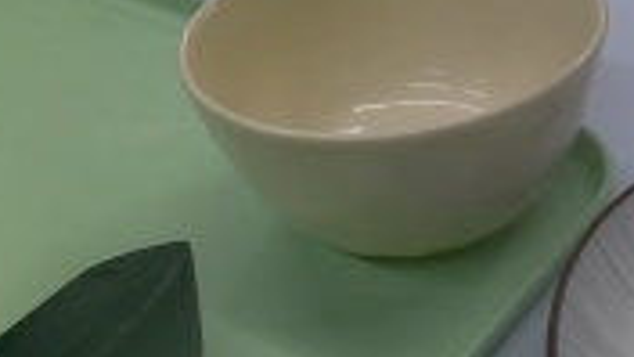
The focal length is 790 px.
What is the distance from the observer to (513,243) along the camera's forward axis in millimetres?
232

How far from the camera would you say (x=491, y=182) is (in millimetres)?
201

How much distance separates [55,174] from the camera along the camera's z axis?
1.021 ft

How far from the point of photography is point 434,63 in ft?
0.927

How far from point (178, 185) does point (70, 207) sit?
0.037m

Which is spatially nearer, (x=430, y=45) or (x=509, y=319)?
(x=509, y=319)

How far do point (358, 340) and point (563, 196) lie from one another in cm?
8.2

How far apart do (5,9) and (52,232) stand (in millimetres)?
197

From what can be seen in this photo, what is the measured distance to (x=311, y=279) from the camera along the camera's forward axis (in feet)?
0.787

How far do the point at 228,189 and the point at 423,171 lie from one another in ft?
0.352

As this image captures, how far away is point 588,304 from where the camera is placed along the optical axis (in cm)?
18.2

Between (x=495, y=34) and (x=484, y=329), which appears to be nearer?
(x=484, y=329)

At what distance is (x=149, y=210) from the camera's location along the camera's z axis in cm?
28.3

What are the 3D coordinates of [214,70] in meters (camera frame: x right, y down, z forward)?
(-0.028, -0.031, 0.242)

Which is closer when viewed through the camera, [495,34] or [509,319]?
[509,319]

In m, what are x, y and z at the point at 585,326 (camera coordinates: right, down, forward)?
(0.064, 0.036, 0.180)

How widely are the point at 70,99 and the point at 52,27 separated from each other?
0.241 ft

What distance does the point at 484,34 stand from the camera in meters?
0.269

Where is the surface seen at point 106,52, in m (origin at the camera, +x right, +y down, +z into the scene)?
(-0.091, -0.056, 0.381)

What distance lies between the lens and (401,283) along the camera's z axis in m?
0.230

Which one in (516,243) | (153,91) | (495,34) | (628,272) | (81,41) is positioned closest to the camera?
(628,272)

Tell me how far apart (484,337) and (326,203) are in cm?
5.4

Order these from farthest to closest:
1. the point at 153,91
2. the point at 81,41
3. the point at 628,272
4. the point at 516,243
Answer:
1. the point at 81,41
2. the point at 153,91
3. the point at 516,243
4. the point at 628,272
